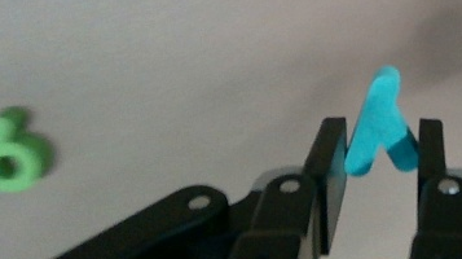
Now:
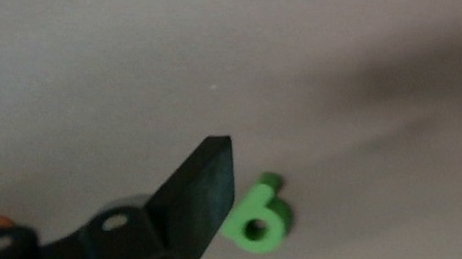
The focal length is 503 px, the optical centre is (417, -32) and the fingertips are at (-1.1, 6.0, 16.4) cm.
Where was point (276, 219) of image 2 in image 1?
[28, 155]
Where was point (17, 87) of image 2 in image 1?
out of view
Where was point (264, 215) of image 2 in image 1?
[10, 151]
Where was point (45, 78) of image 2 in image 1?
out of view
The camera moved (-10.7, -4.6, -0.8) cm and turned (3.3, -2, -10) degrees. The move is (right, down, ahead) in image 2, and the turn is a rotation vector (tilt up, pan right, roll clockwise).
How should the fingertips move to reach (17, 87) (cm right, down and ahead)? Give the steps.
In image 1: out of view, so can't triangulate
Depth ≈ 20.8 cm
Right of the camera ≈ -16.8 cm
Down from the camera ≈ 5.0 cm
From the fingertips = (right, down, depth) - fingertips = (-16.8, 5.0, 20.8) - (-1.1, 6.0, 16.4) = (-15.7, -1.0, 4.4) cm
Between the fingers? no
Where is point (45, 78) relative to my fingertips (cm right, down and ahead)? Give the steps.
In image 1: out of view, so can't triangulate
Depth ≈ 20.7 cm
Right of the camera ≈ -15.5 cm
Down from the camera ≈ 4.6 cm
From the fingertips = (right, down, depth) - fingertips = (-15.5, 4.6, 20.7) - (-1.1, 6.0, 16.4) = (-14.4, -1.4, 4.3) cm
Between the fingers? no
